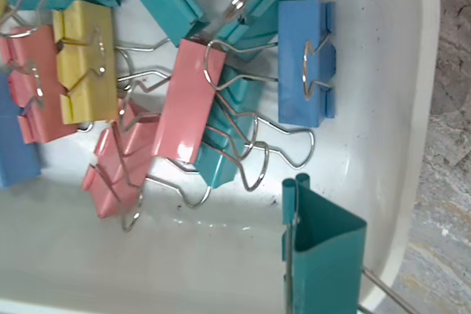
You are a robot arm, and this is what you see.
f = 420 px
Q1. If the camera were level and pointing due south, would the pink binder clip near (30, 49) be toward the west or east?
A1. east

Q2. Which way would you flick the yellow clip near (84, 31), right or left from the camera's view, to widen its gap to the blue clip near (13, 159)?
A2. right

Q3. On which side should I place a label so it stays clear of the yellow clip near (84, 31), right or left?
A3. right

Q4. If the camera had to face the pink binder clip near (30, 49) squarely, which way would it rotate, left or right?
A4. left

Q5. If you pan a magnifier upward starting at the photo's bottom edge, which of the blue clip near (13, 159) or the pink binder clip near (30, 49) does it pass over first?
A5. the blue clip

